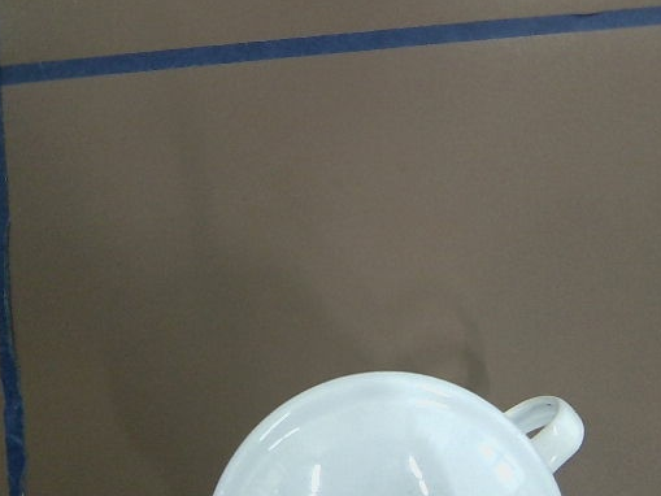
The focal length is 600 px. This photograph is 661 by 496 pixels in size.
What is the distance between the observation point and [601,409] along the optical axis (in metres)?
0.294

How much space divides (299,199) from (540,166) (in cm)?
12.4

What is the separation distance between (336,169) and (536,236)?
10.7cm

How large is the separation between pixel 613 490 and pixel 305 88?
0.831ft

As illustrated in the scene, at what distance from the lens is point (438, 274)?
30.1cm

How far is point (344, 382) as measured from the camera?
0.188 metres

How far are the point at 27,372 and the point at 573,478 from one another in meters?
0.274

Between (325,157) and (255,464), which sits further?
(325,157)

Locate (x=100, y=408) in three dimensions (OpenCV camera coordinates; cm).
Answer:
(-11.3, 7.9, 29.9)

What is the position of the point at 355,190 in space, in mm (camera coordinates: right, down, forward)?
(13, -29, 306)

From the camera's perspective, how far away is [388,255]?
30.3 centimetres

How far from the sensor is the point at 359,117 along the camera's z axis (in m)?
0.309

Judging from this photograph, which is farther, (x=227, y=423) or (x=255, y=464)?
(x=227, y=423)

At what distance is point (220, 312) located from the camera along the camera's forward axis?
0.302 m

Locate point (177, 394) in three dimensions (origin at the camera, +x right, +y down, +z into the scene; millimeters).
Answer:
(-75, 72, 299)

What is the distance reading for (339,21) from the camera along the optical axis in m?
0.313

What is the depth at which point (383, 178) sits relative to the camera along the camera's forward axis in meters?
0.306

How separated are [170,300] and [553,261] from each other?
0.633ft

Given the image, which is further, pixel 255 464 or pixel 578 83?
pixel 578 83

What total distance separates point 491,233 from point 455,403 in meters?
0.137

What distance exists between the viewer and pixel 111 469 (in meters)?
0.296
